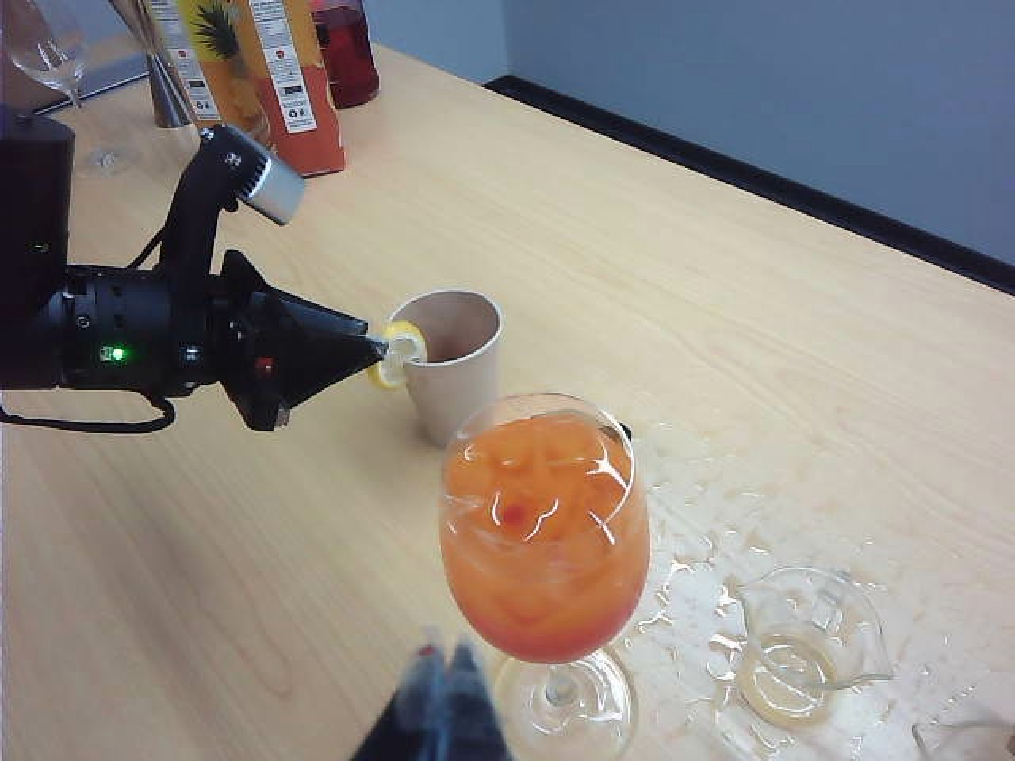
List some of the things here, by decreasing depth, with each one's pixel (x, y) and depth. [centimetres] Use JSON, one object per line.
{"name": "metal jigger", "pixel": [172, 107], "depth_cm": 89.8}
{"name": "red bottle", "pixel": [341, 27], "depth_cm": 86.4}
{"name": "empty wine glass", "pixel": [43, 38], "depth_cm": 78.1}
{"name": "beige cup", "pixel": [460, 330], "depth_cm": 49.5}
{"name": "small glass pitcher", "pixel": [812, 634], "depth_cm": 39.1}
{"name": "wine glass with orange drink", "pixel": [544, 528], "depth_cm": 23.5}

